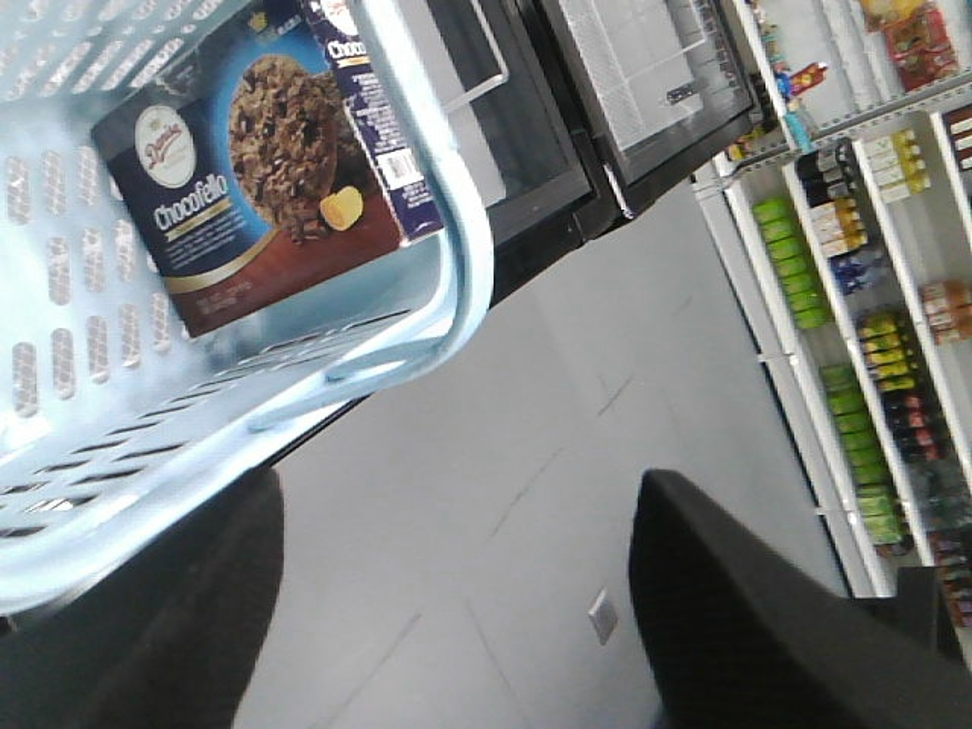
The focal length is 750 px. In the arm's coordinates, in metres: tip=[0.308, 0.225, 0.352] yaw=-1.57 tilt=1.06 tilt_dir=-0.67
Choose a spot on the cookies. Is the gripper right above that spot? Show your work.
Cookies: pixel (251, 166)
Going straight down, the gripper lands at: (93, 561)
Offset right in the picture ≈ 0.059 m
Offset up in the picture ≈ 0.175 m
Picture right, in the arm's axes = (cos(yaw), sin(yaw)) = (cos(-1.57), sin(-1.57)) = (0.001, -1.000)
Picture up, in the arm's axes = (-sin(yaw), cos(yaw)) = (1.000, 0.001)
Move = offset right · picture right + offset up · picture up = 0.059 · (0.001, -1.000) + 0.175 · (1.000, 0.001) = (0.175, -0.059) m
Target = tip + move = (0.308, 0.225) + (0.175, -0.059) = (0.483, 0.166) m
Length of the move = √(0.175² + (-0.059)²) = 0.185 m
Lined up (within 0.02 m)? 0.185 ≥ 0.02, so no
